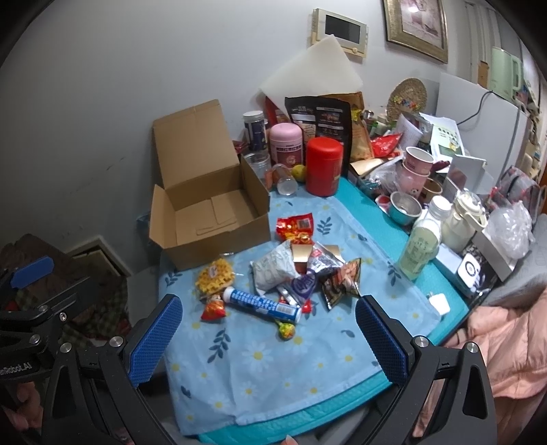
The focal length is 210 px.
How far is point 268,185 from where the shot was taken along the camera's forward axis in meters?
0.614

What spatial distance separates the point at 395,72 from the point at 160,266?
3.821ft

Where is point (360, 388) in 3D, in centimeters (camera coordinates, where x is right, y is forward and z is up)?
(14.6, 24.9, -24.9)

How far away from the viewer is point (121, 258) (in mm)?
866

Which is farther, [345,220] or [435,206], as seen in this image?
[345,220]

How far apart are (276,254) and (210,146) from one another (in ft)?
1.270

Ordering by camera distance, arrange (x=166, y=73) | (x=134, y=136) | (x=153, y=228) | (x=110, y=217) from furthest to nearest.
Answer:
(x=110, y=217)
(x=134, y=136)
(x=166, y=73)
(x=153, y=228)

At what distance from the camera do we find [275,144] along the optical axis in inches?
24.14

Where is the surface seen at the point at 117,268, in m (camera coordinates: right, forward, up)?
(-0.784, 0.873, -0.181)

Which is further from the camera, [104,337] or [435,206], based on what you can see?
[104,337]

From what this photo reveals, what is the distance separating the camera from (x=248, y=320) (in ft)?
1.197

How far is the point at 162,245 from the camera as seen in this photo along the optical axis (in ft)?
1.301

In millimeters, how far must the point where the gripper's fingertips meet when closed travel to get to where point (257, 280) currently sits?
266

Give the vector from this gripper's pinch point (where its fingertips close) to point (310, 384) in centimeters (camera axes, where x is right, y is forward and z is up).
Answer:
(6.4, 13.8, -20.3)

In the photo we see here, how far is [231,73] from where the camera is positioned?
51.7cm

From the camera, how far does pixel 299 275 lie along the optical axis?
0.367 meters

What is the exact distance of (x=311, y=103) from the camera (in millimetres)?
529

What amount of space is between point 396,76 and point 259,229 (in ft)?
3.049

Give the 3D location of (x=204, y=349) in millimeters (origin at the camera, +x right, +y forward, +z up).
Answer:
(-117, 324, -207)

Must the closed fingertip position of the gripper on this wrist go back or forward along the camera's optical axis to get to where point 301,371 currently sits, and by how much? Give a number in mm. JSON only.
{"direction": "forward", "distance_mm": 158}

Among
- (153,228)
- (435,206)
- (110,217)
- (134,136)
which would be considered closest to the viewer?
(435,206)

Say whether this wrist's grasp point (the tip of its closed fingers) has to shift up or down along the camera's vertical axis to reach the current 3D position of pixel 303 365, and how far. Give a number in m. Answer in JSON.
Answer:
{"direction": "down", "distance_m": 0.180}

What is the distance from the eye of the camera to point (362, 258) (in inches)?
16.96

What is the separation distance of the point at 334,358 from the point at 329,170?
17.40 inches

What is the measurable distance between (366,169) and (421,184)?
177 millimetres

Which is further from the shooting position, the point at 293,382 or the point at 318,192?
the point at 318,192

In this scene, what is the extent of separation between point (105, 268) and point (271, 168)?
0.926m
